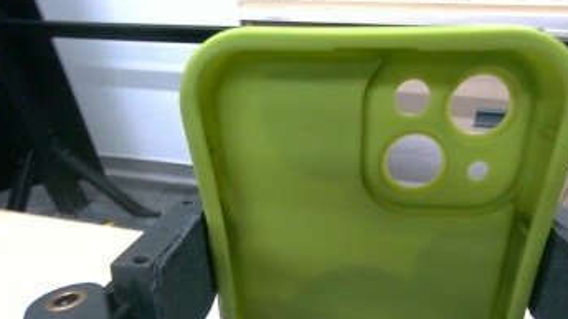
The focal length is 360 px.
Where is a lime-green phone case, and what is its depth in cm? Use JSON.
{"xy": [377, 268], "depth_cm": 8.5}
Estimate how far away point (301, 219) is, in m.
0.08
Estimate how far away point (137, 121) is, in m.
1.51
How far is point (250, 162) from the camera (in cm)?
7.7
